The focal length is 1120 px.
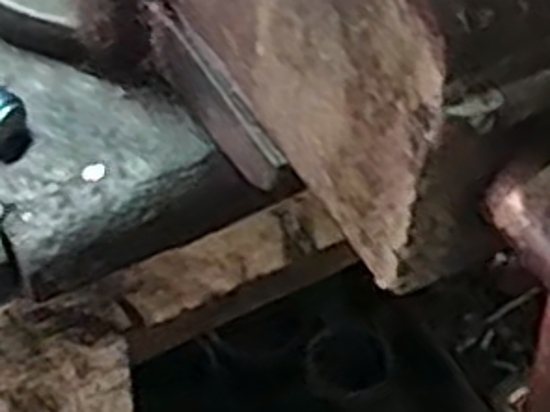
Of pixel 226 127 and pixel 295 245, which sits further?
pixel 295 245

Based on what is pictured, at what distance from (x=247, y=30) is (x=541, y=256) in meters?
0.15

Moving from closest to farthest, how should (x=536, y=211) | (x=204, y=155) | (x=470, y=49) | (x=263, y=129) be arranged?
(x=470, y=49)
(x=536, y=211)
(x=263, y=129)
(x=204, y=155)

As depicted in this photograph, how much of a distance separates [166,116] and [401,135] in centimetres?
20.3

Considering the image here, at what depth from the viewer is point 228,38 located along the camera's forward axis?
1.508ft

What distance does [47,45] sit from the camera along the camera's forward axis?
0.54 metres

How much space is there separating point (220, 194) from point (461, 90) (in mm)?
210

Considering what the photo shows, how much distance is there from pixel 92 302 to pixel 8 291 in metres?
0.05

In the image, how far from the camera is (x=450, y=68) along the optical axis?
1.056ft

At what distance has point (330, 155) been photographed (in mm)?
412

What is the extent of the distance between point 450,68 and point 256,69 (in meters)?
0.14

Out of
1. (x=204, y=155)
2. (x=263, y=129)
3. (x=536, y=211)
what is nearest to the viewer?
(x=536, y=211)

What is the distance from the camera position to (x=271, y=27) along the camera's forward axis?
0.42 m

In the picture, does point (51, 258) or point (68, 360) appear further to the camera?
point (68, 360)

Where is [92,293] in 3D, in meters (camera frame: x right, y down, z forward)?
(-0.088, 0.043, 0.539)

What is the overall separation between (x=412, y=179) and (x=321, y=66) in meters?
0.06

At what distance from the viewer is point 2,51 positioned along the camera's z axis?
56.0cm

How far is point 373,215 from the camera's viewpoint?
398mm

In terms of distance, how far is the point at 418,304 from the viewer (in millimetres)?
1196

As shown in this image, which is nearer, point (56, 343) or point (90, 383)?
point (56, 343)

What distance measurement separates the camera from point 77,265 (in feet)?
1.68

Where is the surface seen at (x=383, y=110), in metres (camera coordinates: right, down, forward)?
(0.034, -0.030, 0.364)

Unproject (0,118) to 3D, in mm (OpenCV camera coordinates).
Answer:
(-126, -41, 509)
